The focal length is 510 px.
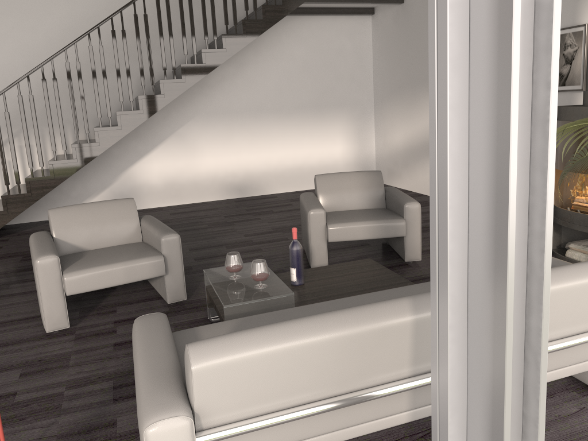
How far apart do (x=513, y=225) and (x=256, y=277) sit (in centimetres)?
200

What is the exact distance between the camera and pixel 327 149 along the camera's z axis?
8222mm

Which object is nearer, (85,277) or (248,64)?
(85,277)

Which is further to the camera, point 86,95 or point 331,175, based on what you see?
point 86,95

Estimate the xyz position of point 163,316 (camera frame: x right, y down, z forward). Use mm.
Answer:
(-556, 491, 2167)

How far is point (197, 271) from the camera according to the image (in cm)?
442

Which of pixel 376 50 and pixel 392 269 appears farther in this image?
pixel 376 50

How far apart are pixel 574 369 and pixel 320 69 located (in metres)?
6.50

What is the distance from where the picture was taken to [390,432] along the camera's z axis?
7.07ft

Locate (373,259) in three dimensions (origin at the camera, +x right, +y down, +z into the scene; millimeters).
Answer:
(701, 515, 4482)

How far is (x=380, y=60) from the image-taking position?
800cm

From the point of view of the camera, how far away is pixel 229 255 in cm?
309

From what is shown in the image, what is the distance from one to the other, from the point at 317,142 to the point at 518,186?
711 centimetres

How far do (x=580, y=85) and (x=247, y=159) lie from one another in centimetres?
463

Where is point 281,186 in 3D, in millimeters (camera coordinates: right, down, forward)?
(-196, -220, 8073)

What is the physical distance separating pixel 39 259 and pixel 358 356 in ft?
7.80

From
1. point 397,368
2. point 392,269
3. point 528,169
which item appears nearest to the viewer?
point 528,169

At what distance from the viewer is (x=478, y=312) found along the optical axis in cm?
118

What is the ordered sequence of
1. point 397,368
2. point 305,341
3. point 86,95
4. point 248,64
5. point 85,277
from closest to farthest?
1. point 305,341
2. point 397,368
3. point 85,277
4. point 86,95
5. point 248,64

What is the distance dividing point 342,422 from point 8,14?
22.4ft

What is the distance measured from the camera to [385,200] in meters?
4.77

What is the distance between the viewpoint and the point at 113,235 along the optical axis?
396 cm

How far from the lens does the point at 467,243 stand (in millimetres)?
1187
